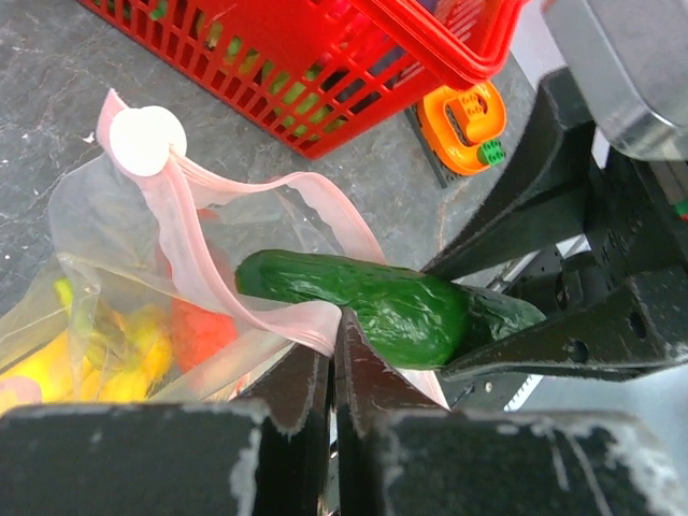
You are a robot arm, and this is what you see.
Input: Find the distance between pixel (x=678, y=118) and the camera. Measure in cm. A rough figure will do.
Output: 7 cm
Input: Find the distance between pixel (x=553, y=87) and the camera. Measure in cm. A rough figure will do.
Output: 14 cm
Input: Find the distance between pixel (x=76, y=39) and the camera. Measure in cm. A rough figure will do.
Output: 41 cm
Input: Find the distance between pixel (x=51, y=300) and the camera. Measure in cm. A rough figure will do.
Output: 34 cm
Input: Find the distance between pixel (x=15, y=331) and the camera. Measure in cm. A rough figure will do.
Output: 33 cm
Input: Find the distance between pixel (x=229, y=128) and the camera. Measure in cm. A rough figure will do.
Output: 46 cm
